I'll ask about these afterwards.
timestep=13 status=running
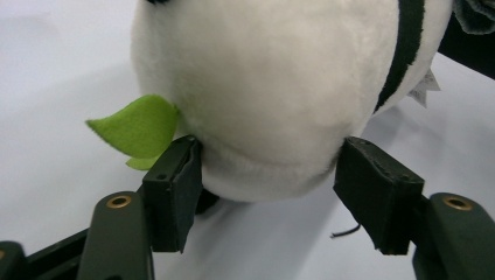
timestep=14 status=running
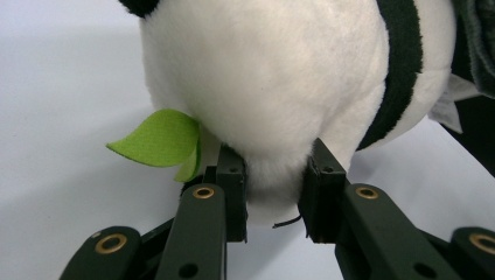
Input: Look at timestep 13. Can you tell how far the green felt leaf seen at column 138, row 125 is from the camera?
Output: In camera coordinates, the green felt leaf seen at column 138, row 125 has a depth of 0.084m.
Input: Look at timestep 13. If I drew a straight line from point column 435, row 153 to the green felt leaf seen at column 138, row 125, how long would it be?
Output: The 3D distance between point column 435, row 153 and the green felt leaf seen at column 138, row 125 comes to 0.277m.
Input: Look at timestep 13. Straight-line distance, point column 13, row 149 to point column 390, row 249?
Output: The segment joining point column 13, row 149 and point column 390, row 249 has a length of 0.190m.
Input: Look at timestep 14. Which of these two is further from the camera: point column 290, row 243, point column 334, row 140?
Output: From the camera's viewpoint, the farther of point column 290, row 243 and point column 334, row 140 is point column 290, row 243.
